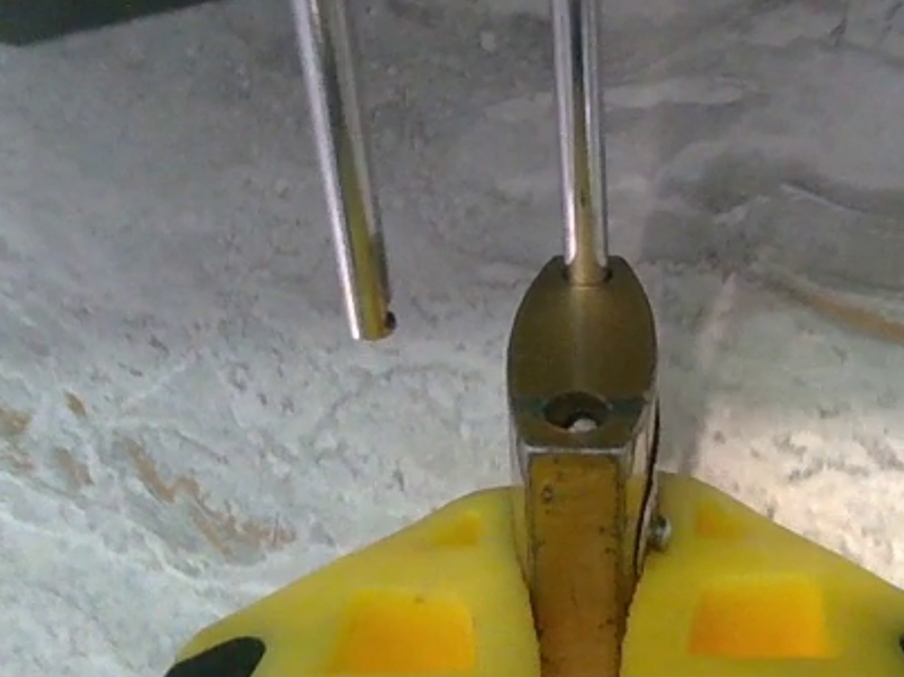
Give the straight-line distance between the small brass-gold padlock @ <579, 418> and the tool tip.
Around 0.027 m.
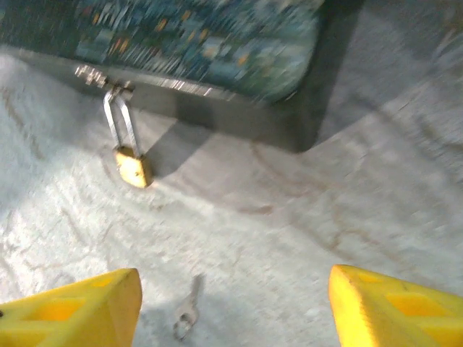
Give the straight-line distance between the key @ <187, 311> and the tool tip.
Around 0.122 m.
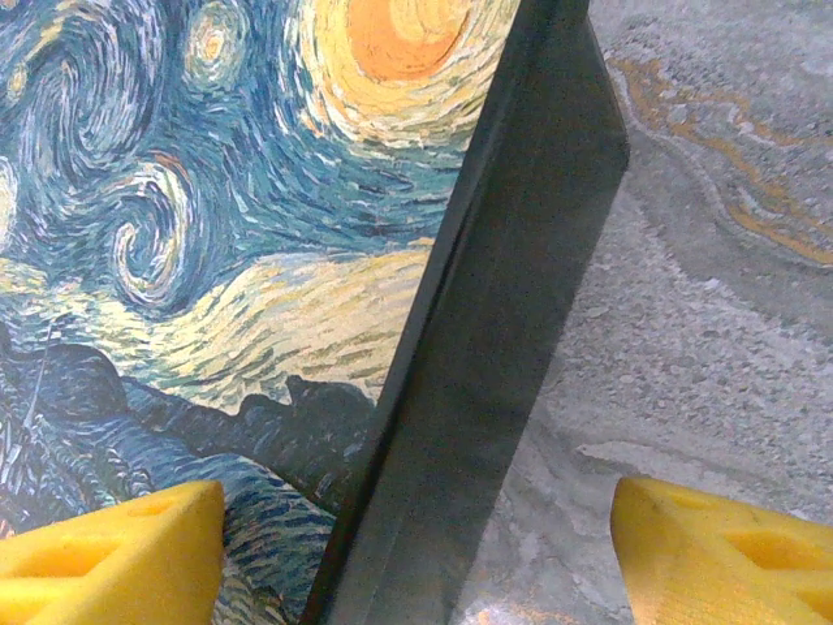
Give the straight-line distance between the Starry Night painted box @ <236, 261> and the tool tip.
Around 0.058 m.
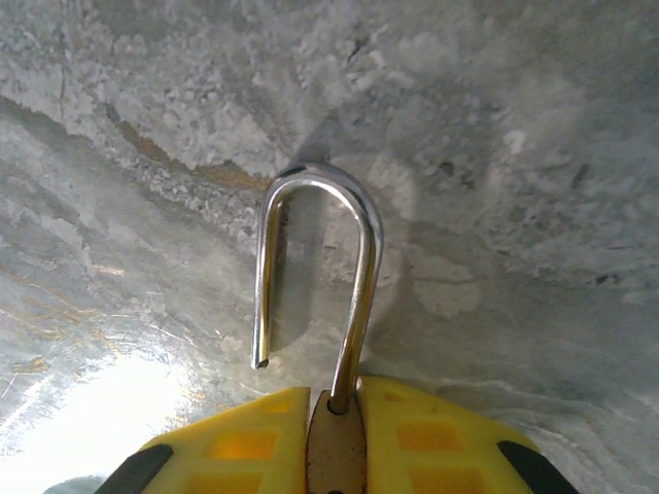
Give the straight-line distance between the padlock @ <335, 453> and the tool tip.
Around 0.018 m.
